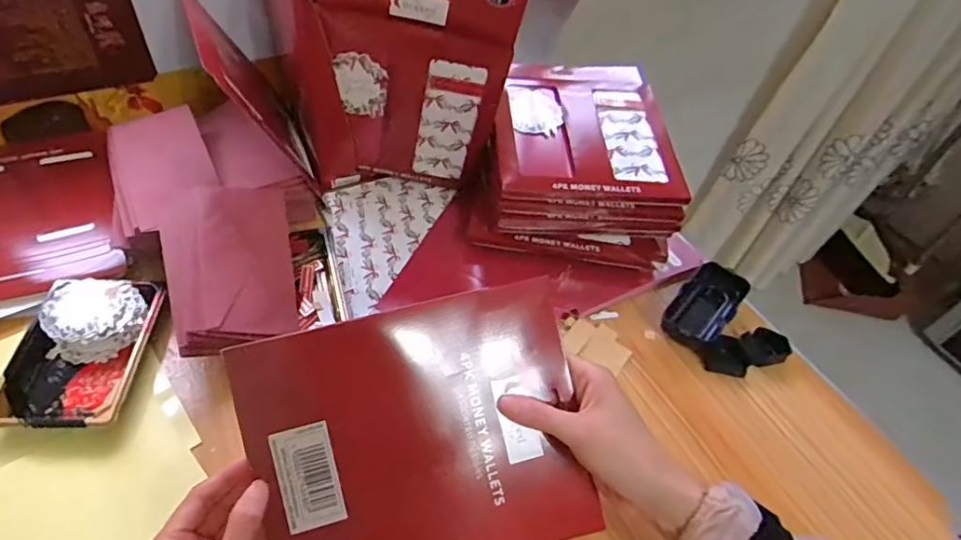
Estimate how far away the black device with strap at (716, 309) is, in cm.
52.7
